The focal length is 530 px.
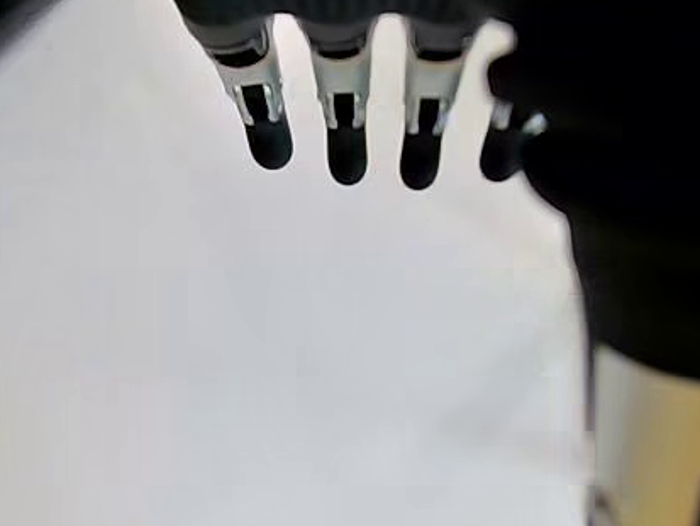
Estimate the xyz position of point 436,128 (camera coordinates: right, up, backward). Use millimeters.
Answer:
(26, 40, -156)

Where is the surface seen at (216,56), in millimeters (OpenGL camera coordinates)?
(-30, 47, -127)

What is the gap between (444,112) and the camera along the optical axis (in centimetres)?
15.1

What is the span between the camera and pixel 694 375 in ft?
0.210

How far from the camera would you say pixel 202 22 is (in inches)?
3.57

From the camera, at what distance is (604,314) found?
68 millimetres

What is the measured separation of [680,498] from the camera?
0.256ft

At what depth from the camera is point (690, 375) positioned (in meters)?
0.064

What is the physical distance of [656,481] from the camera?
0.257ft

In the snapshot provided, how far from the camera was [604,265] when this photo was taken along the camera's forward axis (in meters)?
0.063

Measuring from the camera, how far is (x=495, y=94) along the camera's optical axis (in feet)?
0.217
